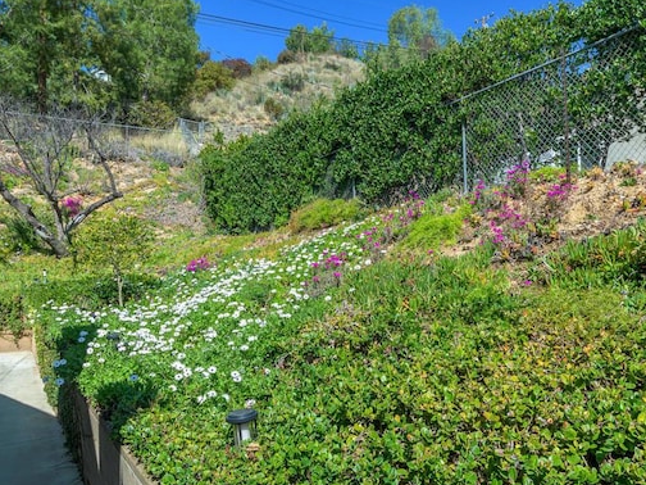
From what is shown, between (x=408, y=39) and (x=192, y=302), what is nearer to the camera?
(x=192, y=302)

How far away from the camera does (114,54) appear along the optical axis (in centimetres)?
2121

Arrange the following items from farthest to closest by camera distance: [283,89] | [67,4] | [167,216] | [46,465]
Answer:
[283,89]
[67,4]
[167,216]
[46,465]

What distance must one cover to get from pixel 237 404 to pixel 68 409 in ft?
7.92

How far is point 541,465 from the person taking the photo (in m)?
1.69

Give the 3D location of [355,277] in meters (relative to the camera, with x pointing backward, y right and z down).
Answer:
(-4.92, 0.32, 0.35)

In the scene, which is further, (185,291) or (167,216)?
(167,216)

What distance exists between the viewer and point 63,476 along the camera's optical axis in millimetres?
4323

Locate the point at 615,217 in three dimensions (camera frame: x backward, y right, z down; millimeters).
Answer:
(-3975, 2366, -202)

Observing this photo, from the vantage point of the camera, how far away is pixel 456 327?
3.10 m

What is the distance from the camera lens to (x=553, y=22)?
228 inches

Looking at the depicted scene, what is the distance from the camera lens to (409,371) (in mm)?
2706

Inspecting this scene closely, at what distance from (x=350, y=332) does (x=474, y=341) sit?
1025mm

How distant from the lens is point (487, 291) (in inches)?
134

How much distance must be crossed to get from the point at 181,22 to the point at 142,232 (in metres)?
20.8

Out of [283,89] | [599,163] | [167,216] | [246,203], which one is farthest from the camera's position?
[283,89]

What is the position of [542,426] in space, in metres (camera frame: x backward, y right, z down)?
(-1.99, 0.89, 0.74)

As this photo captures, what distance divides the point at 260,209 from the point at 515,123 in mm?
7082

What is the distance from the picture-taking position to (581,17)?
213 inches

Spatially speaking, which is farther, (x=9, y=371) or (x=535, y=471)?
(x=9, y=371)

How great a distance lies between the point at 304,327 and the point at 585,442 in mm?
2532

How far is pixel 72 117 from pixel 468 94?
40.2ft

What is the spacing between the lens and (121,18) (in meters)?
21.4
